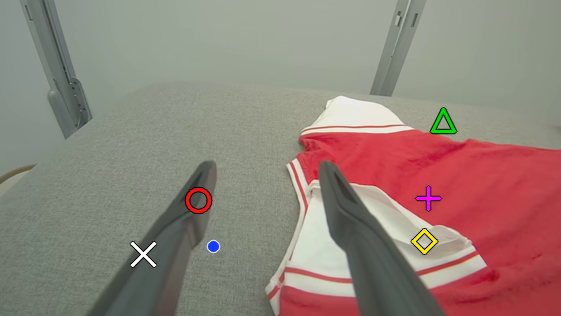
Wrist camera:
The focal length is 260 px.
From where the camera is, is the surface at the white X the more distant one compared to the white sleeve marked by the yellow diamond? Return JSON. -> {"value": false}
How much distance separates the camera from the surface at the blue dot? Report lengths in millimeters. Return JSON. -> {"value_mm": 211}
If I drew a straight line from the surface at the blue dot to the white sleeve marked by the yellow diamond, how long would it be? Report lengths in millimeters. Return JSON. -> {"value_mm": 173}
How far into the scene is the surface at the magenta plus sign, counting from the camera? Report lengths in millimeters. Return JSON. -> {"value_mm": 268}
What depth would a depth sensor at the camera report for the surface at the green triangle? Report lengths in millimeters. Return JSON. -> {"value_mm": 440}
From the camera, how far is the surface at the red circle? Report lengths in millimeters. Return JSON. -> {"value_mm": 82}
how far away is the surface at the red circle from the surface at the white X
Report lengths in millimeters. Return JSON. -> {"value_mm": 23}
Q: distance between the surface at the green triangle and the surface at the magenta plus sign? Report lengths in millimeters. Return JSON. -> {"value_mm": 234}
